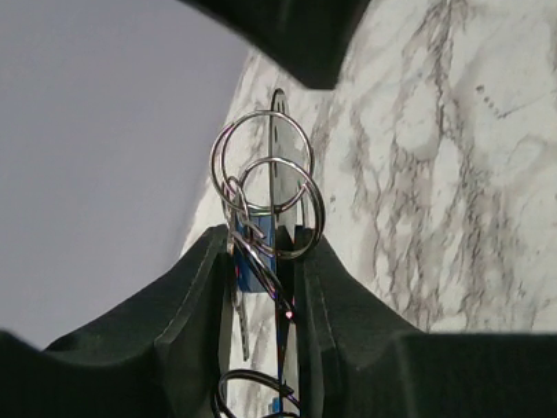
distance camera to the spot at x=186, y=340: 3 inches
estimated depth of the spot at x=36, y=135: 25 inches
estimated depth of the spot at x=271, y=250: 5 inches
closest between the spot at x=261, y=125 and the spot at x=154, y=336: The spot at x=154, y=336
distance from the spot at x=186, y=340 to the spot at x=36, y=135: 25 inches
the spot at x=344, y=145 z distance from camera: 21 inches
